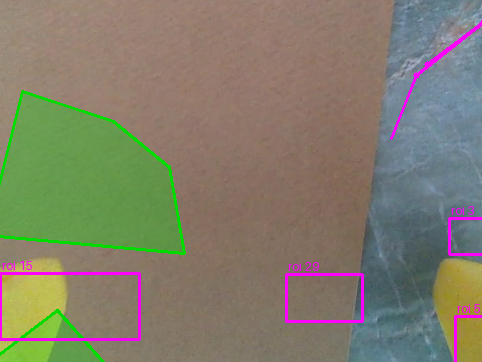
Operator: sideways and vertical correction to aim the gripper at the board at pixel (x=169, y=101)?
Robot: Adjust 28 mm left and 27 mm up.
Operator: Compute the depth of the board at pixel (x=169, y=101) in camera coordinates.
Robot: 131 mm from the camera.
